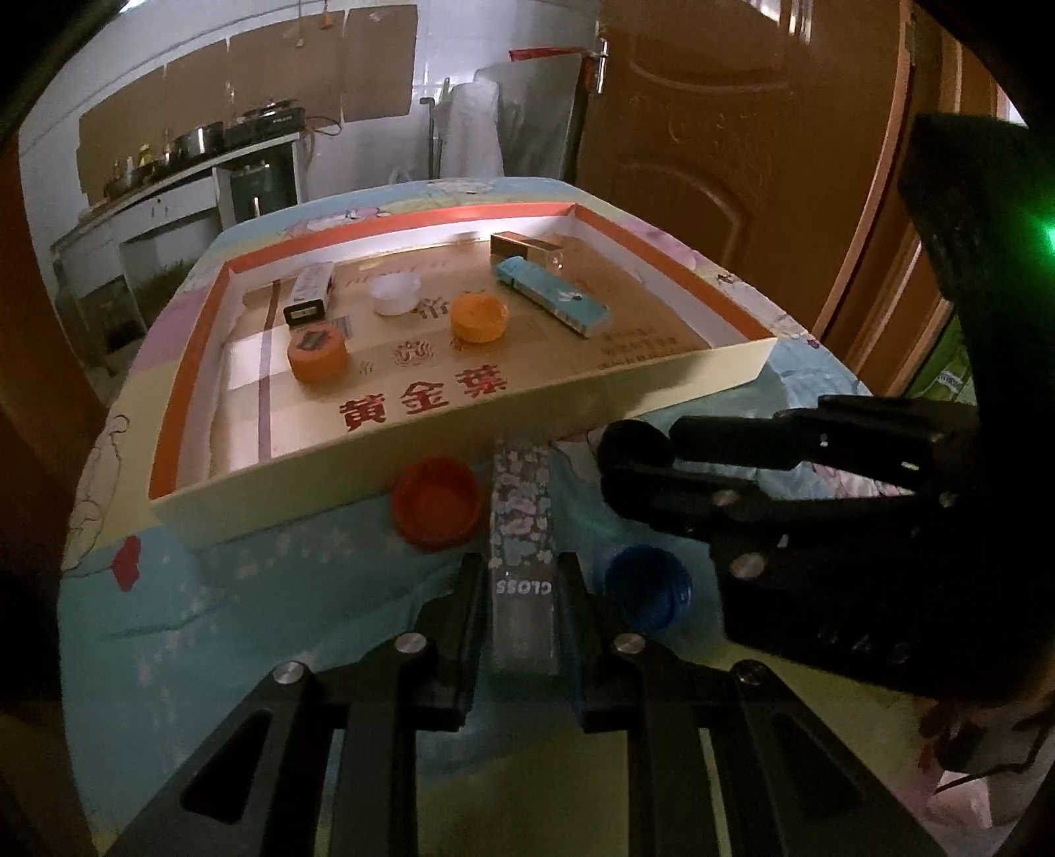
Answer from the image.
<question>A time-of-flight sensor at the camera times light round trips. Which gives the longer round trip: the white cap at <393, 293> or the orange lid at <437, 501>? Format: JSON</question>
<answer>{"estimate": "the white cap"}</answer>
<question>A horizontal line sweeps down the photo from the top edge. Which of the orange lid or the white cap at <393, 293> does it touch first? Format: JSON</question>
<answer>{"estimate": "the white cap"}</answer>
